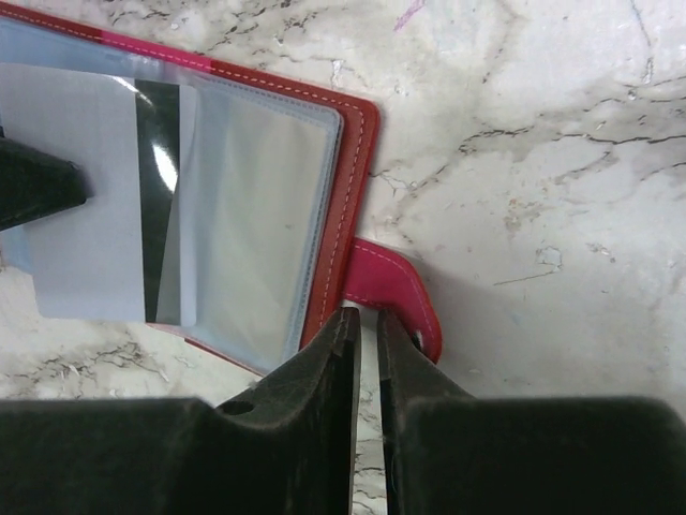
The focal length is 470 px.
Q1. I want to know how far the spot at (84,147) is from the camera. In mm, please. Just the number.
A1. 159

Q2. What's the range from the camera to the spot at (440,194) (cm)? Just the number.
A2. 13.3

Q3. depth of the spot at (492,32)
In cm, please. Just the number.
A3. 11.6

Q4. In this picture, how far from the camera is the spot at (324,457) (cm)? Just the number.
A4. 8.5

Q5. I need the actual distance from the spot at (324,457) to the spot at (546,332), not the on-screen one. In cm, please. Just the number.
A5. 7.9

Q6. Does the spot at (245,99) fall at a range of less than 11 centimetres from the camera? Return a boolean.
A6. false

